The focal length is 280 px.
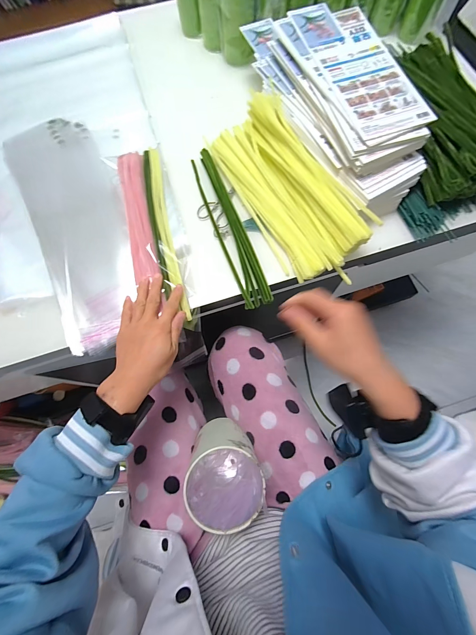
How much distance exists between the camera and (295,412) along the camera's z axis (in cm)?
45.6

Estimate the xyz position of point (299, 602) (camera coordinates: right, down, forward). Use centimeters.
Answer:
(5.6, 25.8, 25.4)

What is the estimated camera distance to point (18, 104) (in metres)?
0.586

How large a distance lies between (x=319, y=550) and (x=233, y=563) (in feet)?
0.399

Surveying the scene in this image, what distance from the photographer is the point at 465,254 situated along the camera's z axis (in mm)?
916

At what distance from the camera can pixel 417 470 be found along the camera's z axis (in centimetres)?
28.3

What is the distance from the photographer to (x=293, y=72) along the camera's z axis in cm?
45.0

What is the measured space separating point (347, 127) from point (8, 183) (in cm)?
57.1

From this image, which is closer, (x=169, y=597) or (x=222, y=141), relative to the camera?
(x=169, y=597)

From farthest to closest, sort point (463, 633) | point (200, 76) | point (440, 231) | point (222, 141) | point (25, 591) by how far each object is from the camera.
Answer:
point (200, 76) > point (222, 141) > point (440, 231) > point (25, 591) > point (463, 633)

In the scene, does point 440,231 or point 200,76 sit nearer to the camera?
point 440,231

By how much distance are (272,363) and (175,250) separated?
249mm

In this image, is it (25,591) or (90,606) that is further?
(90,606)

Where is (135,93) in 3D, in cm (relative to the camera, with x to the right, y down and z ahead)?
(-20.7, -45.1, 57.2)

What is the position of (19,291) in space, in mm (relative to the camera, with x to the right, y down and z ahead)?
(-339, -39, 439)

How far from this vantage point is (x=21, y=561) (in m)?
0.249

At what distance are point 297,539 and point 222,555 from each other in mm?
118

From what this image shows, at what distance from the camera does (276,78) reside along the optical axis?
477 millimetres

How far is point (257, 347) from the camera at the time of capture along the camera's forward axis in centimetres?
49.7

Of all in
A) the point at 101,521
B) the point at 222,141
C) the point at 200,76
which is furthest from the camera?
the point at 101,521

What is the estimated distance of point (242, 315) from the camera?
734 millimetres

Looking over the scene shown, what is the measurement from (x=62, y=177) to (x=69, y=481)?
46.0 centimetres

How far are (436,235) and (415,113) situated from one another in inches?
6.91
